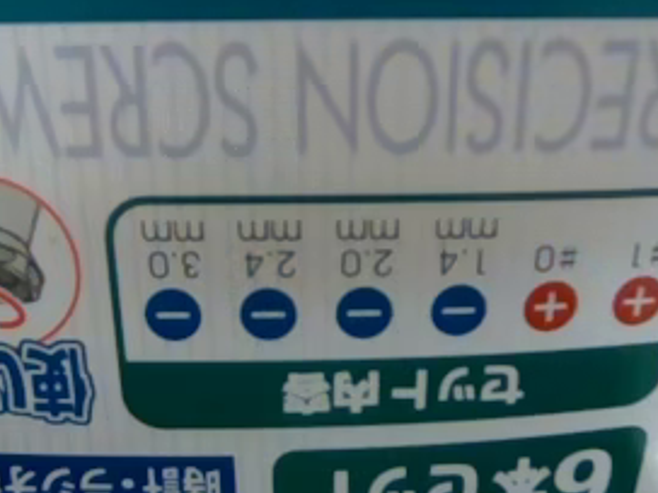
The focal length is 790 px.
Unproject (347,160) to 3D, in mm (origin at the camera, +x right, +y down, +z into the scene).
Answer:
(1, -5, 47)

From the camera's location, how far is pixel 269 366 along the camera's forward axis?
51mm

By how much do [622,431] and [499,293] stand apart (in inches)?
0.60

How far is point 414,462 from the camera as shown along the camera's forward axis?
0.178 feet

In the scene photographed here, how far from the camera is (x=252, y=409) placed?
5.2cm

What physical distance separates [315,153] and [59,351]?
0.070ft

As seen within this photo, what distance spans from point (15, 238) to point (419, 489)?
3.2 centimetres

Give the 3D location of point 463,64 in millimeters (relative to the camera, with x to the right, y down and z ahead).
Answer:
(8, -10, 45)

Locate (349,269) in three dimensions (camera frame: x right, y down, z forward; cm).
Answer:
(0.1, 0.1, 4.9)

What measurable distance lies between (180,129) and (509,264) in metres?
0.022

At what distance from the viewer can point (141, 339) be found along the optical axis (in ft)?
0.165

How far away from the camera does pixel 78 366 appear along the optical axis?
51mm

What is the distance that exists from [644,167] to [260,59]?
24 mm

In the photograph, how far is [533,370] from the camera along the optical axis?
0.053 m

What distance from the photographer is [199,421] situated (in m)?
0.052

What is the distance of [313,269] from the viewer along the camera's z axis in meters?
0.049

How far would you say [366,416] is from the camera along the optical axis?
0.173ft
